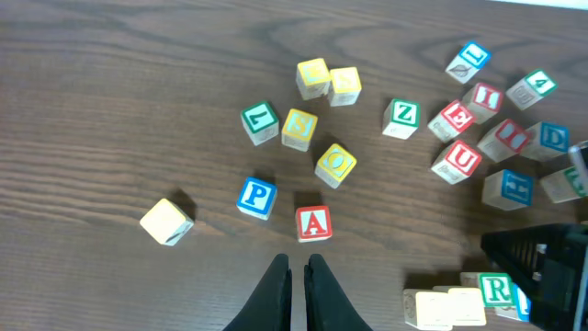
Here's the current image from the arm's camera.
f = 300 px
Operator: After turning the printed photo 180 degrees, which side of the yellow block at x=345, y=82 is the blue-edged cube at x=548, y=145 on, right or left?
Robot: left
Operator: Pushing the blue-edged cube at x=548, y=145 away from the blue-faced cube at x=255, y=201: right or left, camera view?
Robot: right
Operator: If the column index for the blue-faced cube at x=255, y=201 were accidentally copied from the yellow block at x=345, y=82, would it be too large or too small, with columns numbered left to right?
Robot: too large
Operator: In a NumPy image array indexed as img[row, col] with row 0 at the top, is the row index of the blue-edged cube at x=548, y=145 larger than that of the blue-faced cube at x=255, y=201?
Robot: no
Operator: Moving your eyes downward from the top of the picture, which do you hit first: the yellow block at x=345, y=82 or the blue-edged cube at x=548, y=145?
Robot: the yellow block
